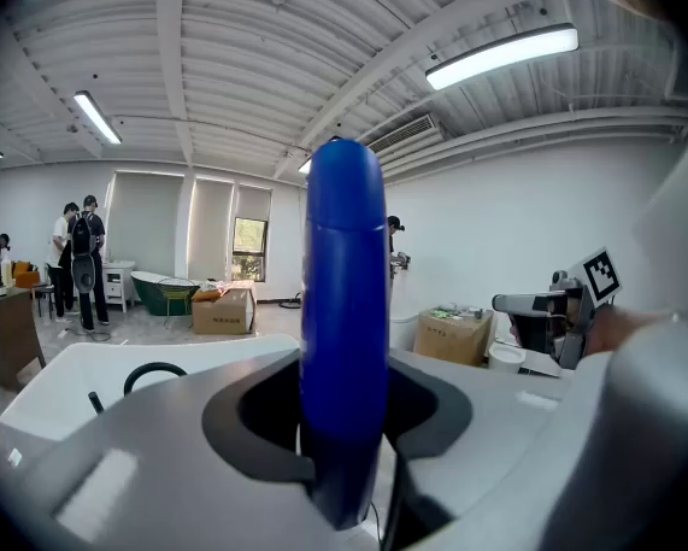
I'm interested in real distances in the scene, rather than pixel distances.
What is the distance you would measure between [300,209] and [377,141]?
256.7cm

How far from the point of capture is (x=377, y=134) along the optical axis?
211.9 centimetres

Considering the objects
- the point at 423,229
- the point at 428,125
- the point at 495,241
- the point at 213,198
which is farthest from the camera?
the point at 213,198

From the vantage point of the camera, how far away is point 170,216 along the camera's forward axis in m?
2.53

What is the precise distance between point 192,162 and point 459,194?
14.765ft

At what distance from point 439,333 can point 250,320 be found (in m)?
2.27

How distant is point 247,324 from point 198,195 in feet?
9.32

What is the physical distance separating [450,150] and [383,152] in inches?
35.43

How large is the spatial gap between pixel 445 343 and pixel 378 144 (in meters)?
2.54

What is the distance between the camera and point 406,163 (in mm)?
2328

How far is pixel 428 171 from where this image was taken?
7.774 ft

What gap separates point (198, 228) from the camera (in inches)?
116.15

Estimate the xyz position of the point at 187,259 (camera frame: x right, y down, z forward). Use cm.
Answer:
(-304.7, -25.8, 285.9)

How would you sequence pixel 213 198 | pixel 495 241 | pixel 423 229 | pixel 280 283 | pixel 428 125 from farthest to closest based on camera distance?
pixel 280 283
pixel 213 198
pixel 423 229
pixel 495 241
pixel 428 125

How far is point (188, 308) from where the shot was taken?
226.3 centimetres

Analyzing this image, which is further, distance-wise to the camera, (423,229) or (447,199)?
(423,229)

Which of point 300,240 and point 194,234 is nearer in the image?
point 194,234

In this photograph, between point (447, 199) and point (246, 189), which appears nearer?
point (447, 199)

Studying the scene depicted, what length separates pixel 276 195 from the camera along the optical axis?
3795 mm

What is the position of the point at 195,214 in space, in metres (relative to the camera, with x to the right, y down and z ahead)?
(-2.955, -1.186, 2.873)

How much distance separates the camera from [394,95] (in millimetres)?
1374

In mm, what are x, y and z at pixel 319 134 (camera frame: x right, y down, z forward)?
(-339, -2044, 2187)

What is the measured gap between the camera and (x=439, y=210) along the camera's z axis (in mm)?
2380
